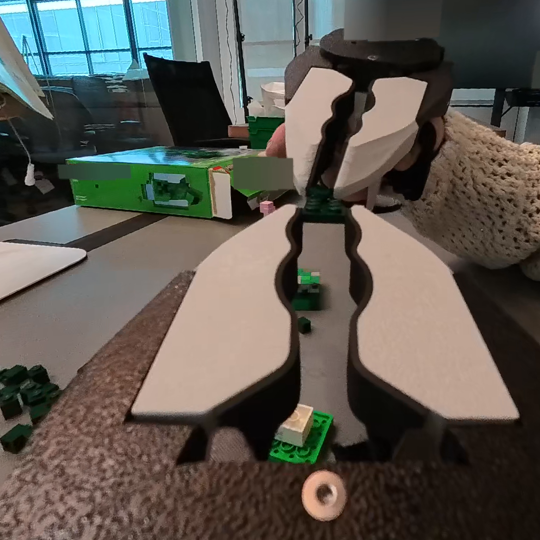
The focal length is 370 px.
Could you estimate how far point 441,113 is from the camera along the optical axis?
17.3 cm

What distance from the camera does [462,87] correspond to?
2.459m

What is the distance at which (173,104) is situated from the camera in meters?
1.479

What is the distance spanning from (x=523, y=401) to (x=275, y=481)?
0.045m

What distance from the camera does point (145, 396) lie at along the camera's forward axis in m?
0.072

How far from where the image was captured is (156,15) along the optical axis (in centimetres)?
390.1

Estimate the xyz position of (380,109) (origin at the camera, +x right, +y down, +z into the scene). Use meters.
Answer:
(0.053, -0.076, 0.164)

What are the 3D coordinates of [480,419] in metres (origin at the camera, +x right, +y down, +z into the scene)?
(0.036, 0.025, 0.061)

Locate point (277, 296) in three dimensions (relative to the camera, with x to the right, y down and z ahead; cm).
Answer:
(0.3, 0.6, 8.9)

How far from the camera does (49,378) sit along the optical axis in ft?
0.863

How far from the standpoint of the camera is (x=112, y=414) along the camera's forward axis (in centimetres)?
7.0

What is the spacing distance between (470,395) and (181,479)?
1.91 inches

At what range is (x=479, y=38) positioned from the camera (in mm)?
2293

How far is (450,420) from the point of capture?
0.061 metres
